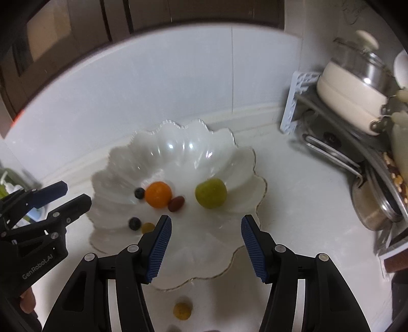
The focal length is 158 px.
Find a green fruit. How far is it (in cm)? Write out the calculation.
Location: (211, 193)
Edges: (197, 201), (225, 187)
Size in the image = √((225 − 197)² + (201 − 187)²) = 31 px
True size ≈ 4.8 cm
Distance = focal length × true size / size in the image = 158 × 4.8 / 31 = 24.5 cm
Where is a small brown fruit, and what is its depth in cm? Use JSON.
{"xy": [176, 203], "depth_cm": 24.7}
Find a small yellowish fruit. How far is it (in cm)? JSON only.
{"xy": [148, 227], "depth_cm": 22.1}
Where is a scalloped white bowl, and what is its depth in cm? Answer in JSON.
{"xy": [245, 164], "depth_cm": 23.9}
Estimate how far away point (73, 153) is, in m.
0.270
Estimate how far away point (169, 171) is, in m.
0.304
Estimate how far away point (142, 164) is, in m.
0.298
